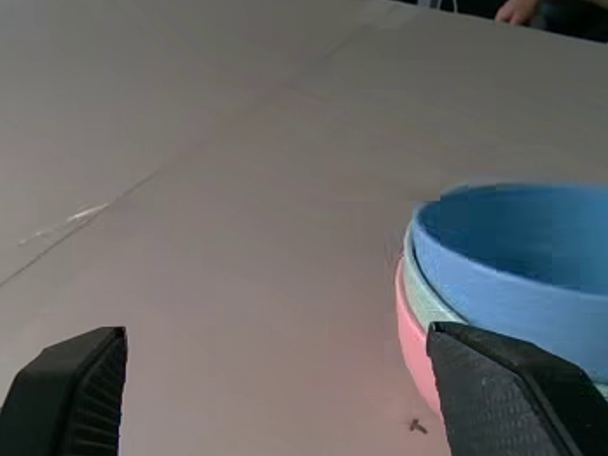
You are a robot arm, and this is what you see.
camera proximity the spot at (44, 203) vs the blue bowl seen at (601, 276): The blue bowl seen at (601, 276)
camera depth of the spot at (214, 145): 46.7 centimeters
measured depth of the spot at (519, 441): 7.6 centimeters
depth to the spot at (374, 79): 59.6 centimeters
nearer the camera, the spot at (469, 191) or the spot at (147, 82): The spot at (469, 191)
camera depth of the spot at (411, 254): 28.4 centimeters
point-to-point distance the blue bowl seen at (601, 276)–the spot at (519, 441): 28.1 centimeters
